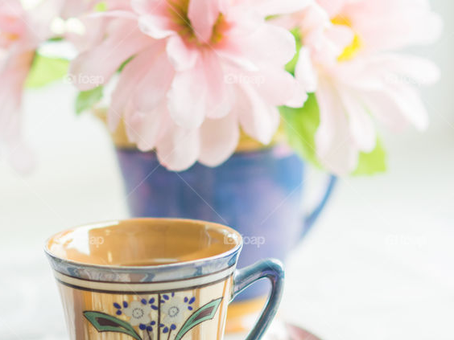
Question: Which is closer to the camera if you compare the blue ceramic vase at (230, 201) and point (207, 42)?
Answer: Point (207, 42).

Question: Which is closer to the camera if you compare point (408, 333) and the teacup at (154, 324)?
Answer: The teacup at (154, 324).

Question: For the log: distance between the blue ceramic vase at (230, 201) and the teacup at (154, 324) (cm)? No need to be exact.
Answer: 15 cm.

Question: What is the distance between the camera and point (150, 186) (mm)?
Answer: 613 mm.

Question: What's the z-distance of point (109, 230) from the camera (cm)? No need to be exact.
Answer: 51 cm.

